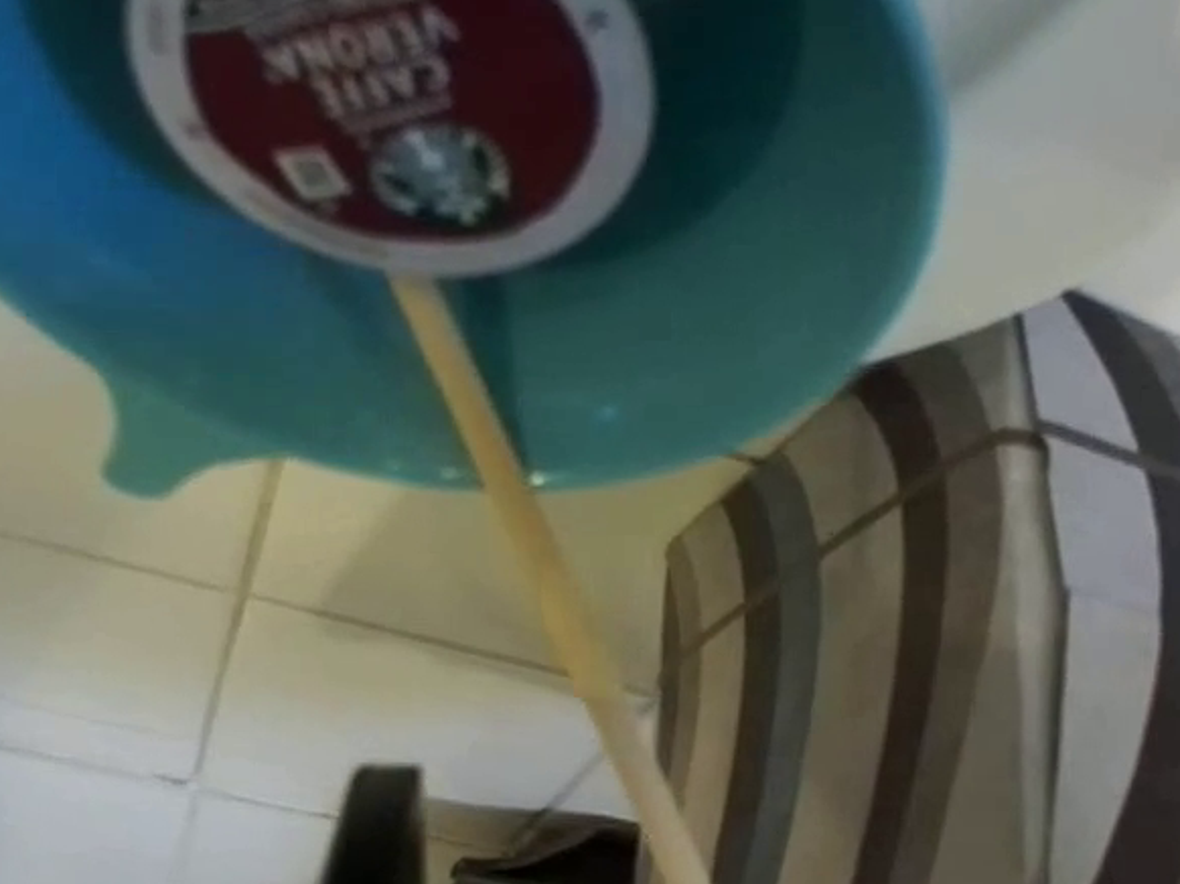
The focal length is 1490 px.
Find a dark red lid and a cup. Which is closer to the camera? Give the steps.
Dark red lid: at (400, 104), depth: about 14.0 cm
Cup: at (714, 353), depth: about 16.2 cm
Depths: 14.0 < 16.2
Answer: dark red lid
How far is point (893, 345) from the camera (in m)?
0.220
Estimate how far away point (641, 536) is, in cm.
31.7
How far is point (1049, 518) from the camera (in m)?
0.213
